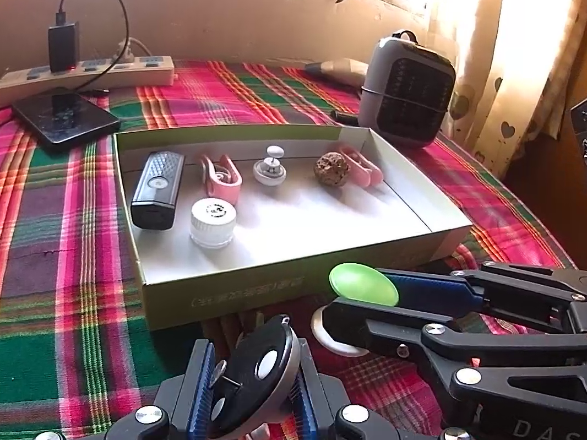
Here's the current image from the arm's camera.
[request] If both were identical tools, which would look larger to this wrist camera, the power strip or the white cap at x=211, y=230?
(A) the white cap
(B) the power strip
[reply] A
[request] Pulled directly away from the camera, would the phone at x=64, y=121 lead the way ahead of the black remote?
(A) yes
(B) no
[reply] A
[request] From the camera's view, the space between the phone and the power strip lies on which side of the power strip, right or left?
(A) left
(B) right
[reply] A
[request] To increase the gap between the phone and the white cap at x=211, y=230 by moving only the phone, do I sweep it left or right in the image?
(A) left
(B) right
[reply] A
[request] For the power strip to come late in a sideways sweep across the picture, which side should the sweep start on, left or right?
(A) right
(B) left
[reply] A
